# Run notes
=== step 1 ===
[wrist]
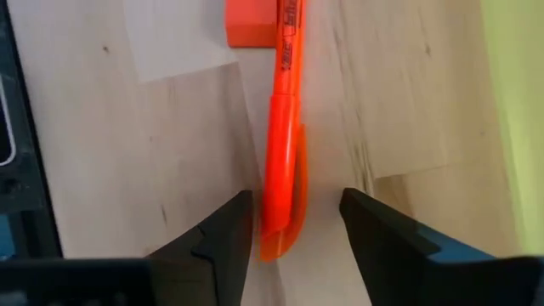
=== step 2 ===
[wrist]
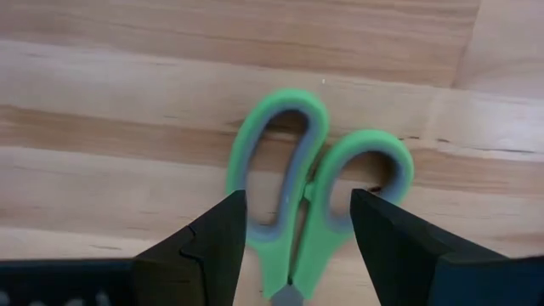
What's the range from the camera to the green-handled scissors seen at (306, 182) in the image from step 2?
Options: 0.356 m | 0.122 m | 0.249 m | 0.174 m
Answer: 0.122 m
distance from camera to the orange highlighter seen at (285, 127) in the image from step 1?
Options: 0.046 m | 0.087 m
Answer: 0.087 m
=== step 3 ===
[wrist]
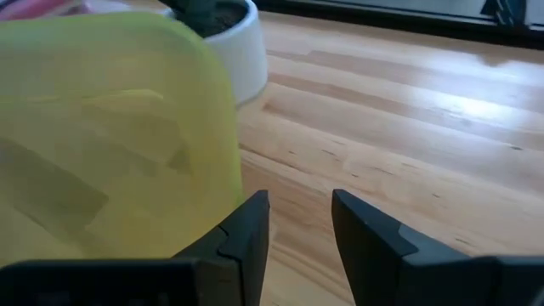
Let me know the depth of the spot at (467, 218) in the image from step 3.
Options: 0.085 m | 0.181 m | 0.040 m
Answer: 0.181 m
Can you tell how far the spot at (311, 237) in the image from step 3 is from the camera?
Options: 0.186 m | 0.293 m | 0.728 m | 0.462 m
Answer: 0.186 m
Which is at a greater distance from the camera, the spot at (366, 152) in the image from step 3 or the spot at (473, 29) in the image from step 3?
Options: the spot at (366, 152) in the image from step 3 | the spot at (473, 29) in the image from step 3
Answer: the spot at (473, 29) in the image from step 3
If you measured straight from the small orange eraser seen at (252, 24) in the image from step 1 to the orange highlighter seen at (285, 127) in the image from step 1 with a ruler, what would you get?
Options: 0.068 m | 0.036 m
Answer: 0.036 m
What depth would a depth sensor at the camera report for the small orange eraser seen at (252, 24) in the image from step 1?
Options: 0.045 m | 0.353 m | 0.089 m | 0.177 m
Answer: 0.089 m
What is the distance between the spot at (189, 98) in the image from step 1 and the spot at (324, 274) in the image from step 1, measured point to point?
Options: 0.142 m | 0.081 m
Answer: 0.081 m
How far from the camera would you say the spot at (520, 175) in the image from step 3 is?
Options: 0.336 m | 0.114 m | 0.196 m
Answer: 0.196 m
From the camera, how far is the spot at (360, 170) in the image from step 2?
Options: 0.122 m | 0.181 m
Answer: 0.122 m
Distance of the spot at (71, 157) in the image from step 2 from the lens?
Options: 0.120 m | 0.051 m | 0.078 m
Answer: 0.120 m
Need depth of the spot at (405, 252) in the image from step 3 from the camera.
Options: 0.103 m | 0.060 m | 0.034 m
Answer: 0.060 m
